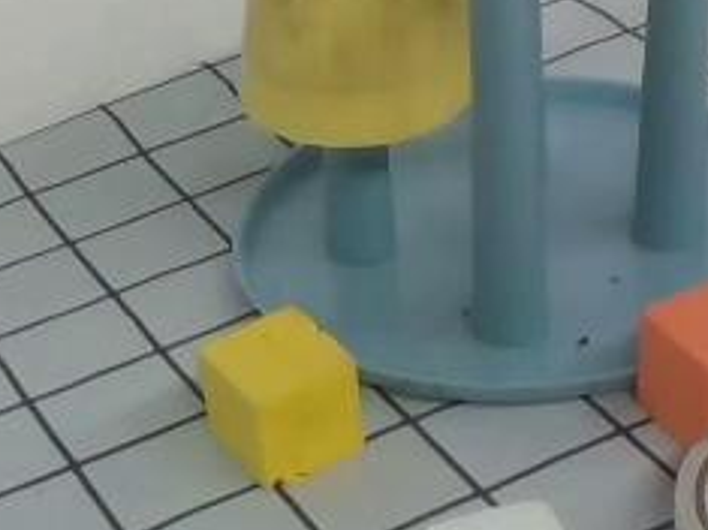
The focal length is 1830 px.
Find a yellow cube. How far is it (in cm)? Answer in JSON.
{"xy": [281, 383], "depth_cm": 52.8}
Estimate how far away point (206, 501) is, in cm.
54.8
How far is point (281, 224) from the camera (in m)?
0.653
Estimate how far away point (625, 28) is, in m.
0.731
